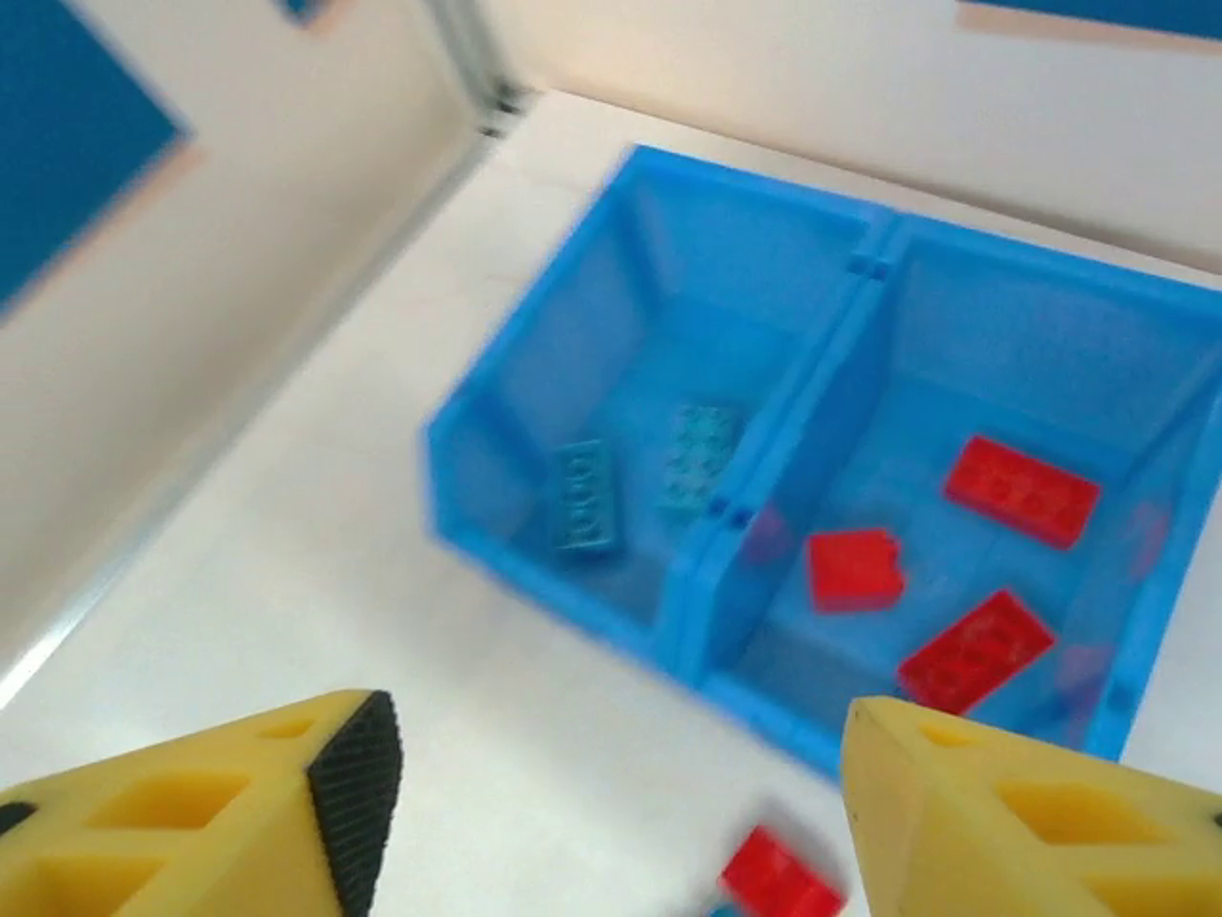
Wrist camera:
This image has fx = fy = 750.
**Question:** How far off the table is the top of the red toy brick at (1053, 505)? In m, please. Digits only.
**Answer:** 0.023

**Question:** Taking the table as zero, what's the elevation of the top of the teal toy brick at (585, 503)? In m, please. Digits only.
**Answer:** 0.024

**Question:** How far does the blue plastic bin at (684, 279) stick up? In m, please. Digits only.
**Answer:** 0.112

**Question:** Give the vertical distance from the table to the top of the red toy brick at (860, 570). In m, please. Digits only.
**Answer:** 0.035

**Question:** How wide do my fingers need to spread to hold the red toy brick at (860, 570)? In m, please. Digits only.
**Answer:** 0.041

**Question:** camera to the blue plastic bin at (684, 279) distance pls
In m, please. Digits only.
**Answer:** 0.481

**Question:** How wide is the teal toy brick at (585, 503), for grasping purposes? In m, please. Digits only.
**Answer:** 0.035

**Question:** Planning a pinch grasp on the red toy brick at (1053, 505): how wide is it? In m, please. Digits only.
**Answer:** 0.036

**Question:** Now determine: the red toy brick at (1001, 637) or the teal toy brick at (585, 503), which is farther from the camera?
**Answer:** teal toy brick

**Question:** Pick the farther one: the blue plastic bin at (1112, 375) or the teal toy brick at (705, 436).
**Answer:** teal toy brick

